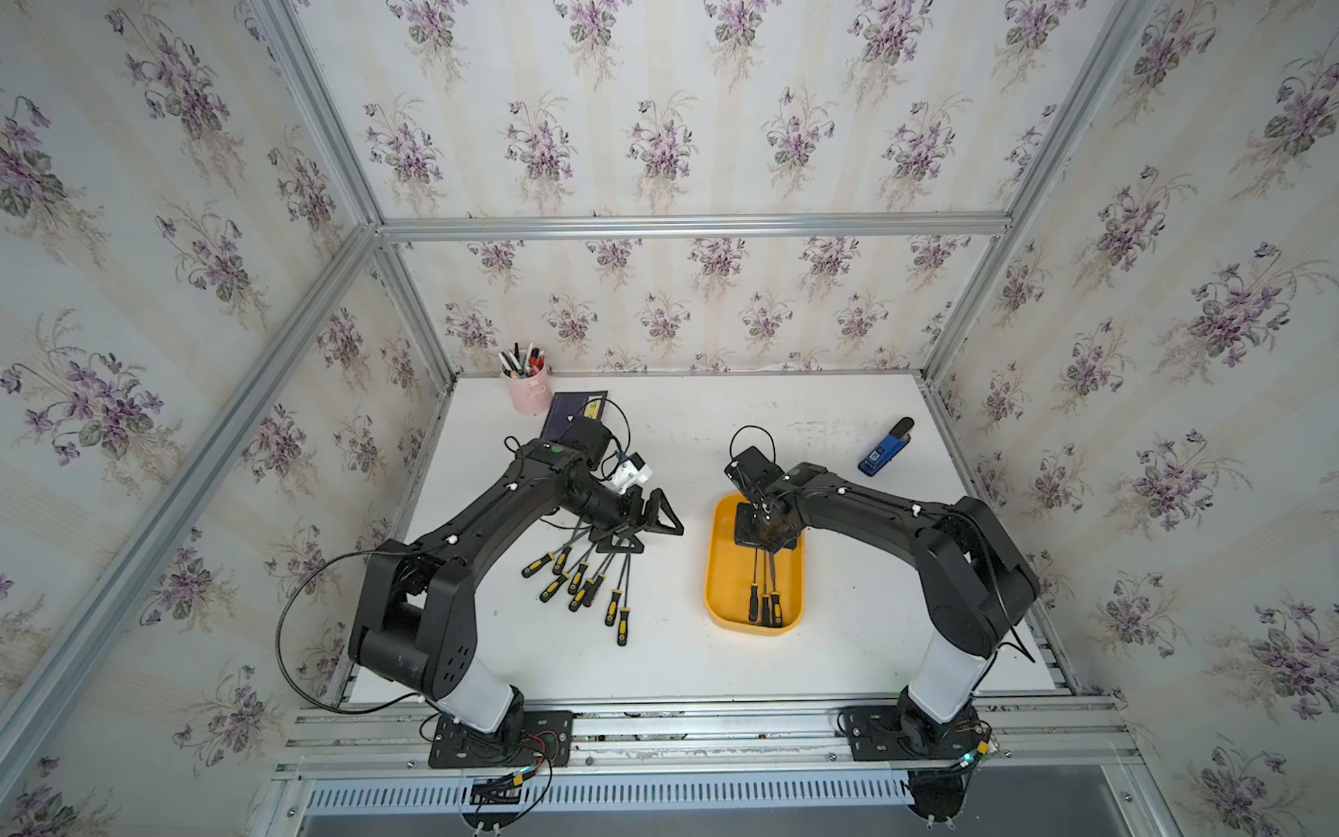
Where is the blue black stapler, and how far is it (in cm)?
(898, 436), 105.7 cm
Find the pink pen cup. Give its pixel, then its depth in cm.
(526, 372), 105.2 cm
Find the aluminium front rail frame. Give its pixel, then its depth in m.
(1061, 734), 0.766 m
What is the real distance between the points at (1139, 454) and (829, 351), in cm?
61.9
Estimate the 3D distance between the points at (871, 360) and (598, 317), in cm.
67.6
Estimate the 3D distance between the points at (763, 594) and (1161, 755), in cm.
57.8
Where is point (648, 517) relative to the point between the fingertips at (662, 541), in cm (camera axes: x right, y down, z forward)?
-1.9, -5.5, -9.0
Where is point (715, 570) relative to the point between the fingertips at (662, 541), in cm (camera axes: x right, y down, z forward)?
9.1, 8.0, 11.6
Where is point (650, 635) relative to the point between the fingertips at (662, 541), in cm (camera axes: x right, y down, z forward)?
-2.2, 16.5, 4.7
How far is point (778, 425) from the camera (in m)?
1.14
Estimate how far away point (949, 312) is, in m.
1.15
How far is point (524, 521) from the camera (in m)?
0.56
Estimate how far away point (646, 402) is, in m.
1.19
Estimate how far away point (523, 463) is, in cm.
60.8
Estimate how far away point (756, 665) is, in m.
0.82
